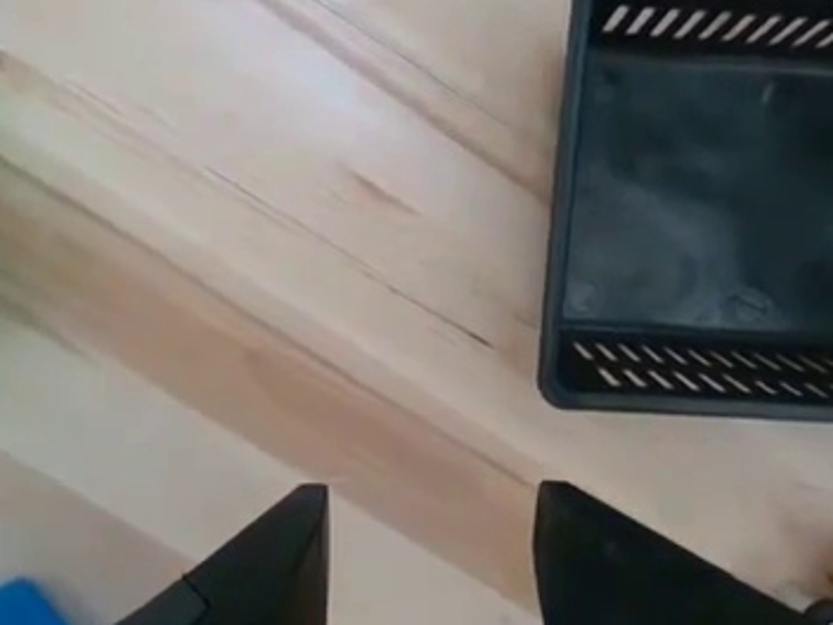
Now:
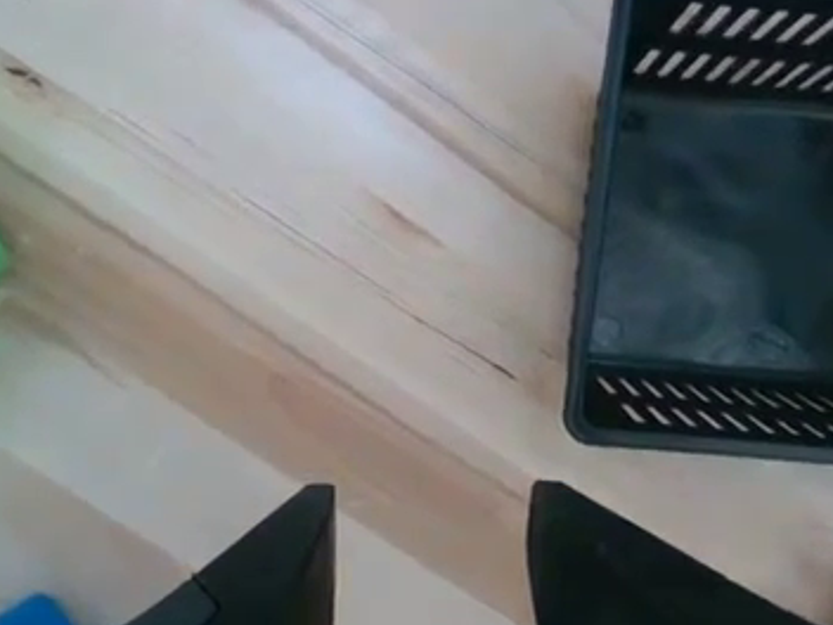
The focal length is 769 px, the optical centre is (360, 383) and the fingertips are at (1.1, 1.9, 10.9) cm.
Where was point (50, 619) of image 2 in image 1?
[31, 603]
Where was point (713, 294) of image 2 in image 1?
[690, 257]
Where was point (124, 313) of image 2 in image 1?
[93, 292]
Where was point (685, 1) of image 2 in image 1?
out of view
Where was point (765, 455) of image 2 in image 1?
[743, 415]
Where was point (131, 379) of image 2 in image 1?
[103, 359]
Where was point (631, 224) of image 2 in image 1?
[603, 189]
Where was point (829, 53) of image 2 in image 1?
[799, 4]
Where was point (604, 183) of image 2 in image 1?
[571, 142]
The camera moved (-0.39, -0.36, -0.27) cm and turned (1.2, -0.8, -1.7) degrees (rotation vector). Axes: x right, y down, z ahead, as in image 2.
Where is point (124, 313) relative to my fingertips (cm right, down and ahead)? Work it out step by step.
Match in image 1: (93, 292)
Lens distortion: small
Corrected for the turn = (93, 292) rotated by (-1.2, 0.8, 1.7) degrees = (108, 301)
Parallax in x = 108 - 124 = -16 px
Pixels from centre = 108 - 360 = -252 px
Depth = (focal length × move right - pixels from centre × move ahead) / parallax = (769 × (-0.39) - (-252) × (-0.27)) / (-16) = (-299.91 - 68.04) / (-16) = -367.95 / (-16) = 23.0 cm
Right of the camera = (x - centre x) × depth / focal length = (124 - 360) × 23.0 / 769 = -7.1 cm
Down from the camera = (y - centre y) × depth / focal length = (313 - 383) × 23.0 / 769 = -2.1 cm
From the fingertips = (right, down, depth) - fingertips = (-7.1, -2.1, 23.0) - (1.1, 1.9, 10.9) = (-8.2, -4.0, 12.1) cm
Between the fingers? no
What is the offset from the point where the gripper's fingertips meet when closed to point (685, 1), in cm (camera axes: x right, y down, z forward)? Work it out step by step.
Match in image 1: out of view, so can't triangulate
Depth by eye ≈ 17.8 cm
Right of the camera ≈ 7.6 cm
Down from the camera ≈ -9.0 cm
From the fingertips = (right, down, depth) - fingertips = (7.6, -9.0, 17.8) - (1.1, 1.9, 10.9) = (6.5, -10.9, 6.9) cm
Between the fingers? no
